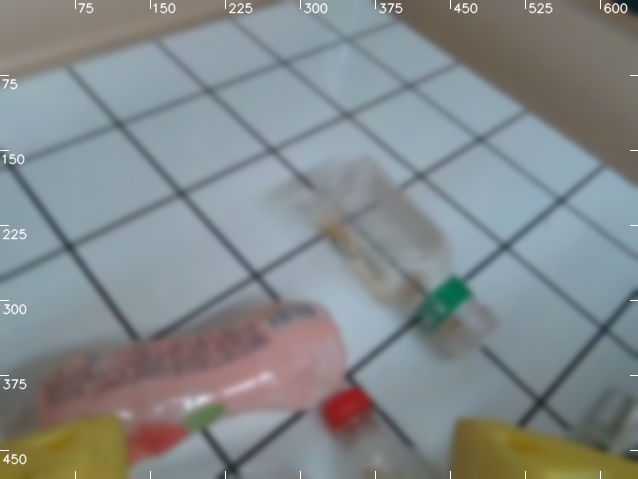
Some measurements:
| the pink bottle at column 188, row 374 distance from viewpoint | 28.3 centimetres |
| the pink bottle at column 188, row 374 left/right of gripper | left |
